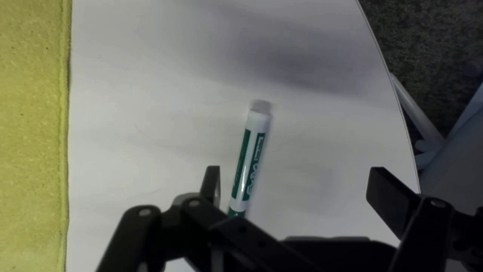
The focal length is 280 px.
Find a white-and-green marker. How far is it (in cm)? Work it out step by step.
Pixel: (248, 163)
Opposite edges: (239, 156), (259, 161)
Size in the image = sqrt((259 - 239)**2 + (161 - 156)**2) = 21 px
Physical size ~ 1.8 cm
Depth = focal length * physical size / size in the image = 280 * 1.8 / 21 = 24.0 cm
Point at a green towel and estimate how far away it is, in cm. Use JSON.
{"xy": [32, 136], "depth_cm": 23.2}
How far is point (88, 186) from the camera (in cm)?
25.3
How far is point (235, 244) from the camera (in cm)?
8.4
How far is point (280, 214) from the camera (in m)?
0.281
